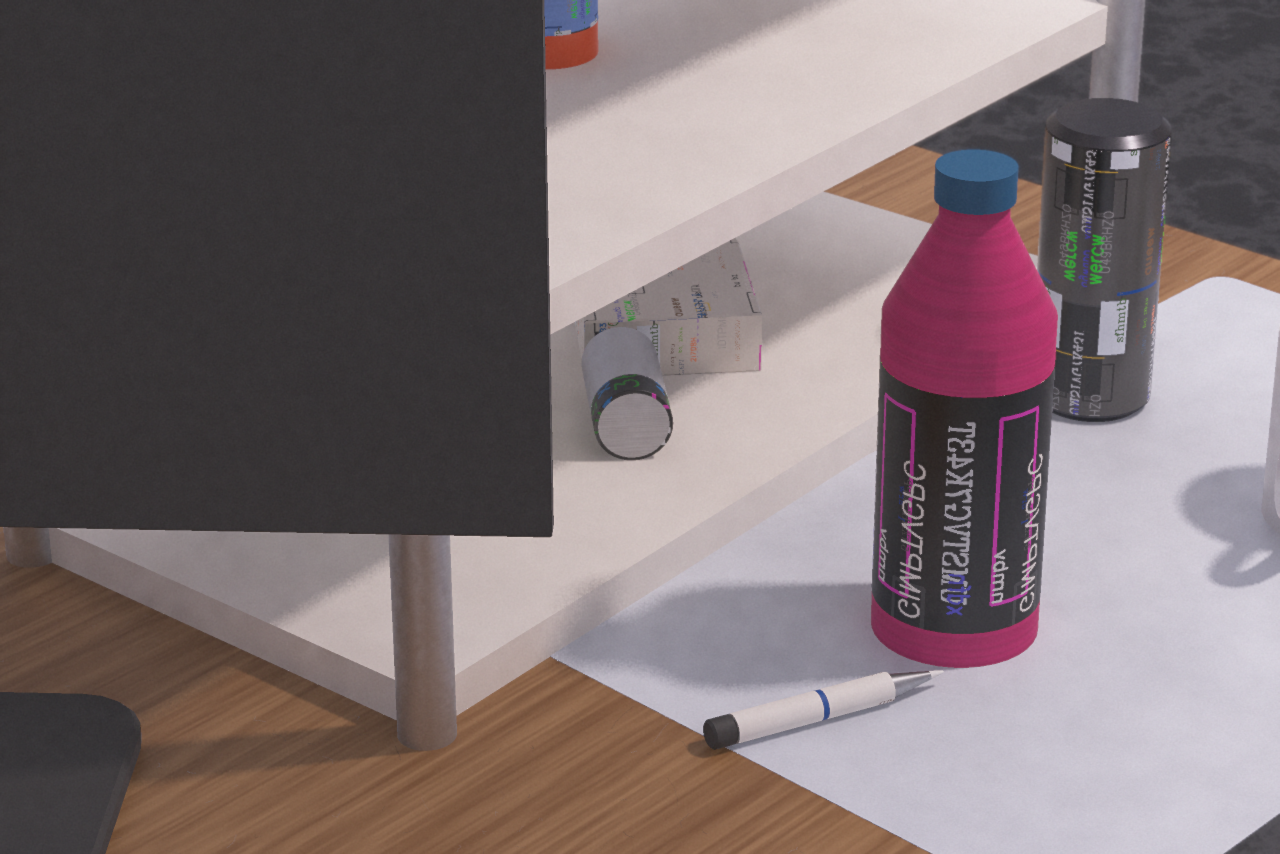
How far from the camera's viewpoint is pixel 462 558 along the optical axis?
124.5 cm

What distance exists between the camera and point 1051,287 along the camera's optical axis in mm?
1363

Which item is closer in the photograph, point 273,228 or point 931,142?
point 273,228

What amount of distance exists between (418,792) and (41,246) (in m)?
0.257

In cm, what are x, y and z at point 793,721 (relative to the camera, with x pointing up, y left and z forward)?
(-10.8, -5.6, 116.0)

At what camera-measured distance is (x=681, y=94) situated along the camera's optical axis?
1.317 m

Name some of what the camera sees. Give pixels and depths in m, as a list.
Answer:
- battery [626, 394]: 1.302 m
- marker [810, 707]: 1.162 m

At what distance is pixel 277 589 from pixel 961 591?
263mm

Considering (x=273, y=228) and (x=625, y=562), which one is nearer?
(x=273, y=228)

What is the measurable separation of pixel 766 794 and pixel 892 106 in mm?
322

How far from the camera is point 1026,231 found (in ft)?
5.148

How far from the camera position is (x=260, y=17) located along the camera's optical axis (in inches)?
37.55

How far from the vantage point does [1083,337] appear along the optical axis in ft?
4.471

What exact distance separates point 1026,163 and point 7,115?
2.921 m

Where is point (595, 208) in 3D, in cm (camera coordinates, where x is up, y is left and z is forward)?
(8.4, 1.7, 121.1)

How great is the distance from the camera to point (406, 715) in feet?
3.773

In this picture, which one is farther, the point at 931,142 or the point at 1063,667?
the point at 931,142

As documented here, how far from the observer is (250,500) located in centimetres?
103.1
